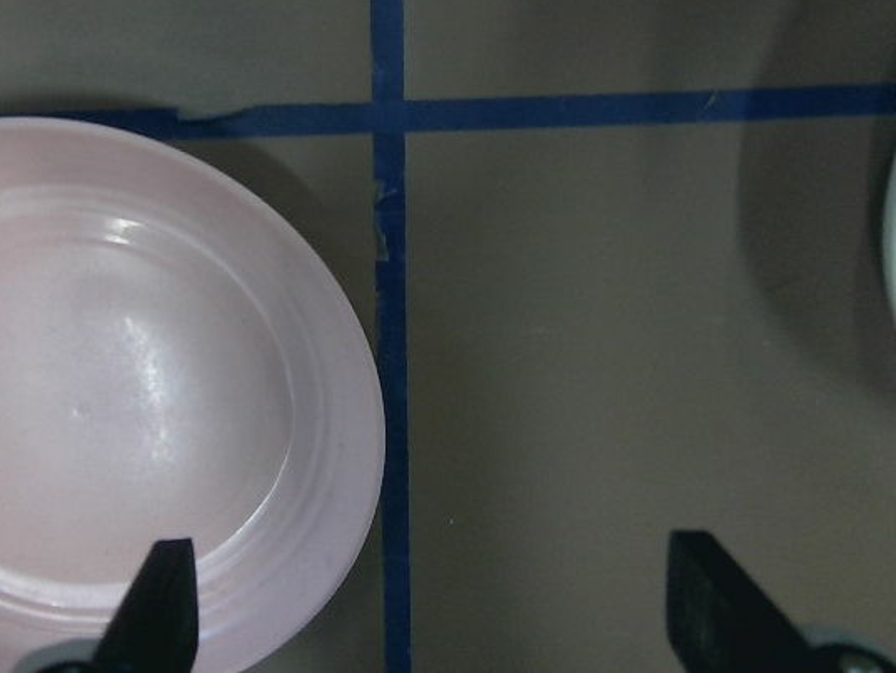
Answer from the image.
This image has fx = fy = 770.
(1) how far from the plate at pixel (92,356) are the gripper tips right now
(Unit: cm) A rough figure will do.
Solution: 15
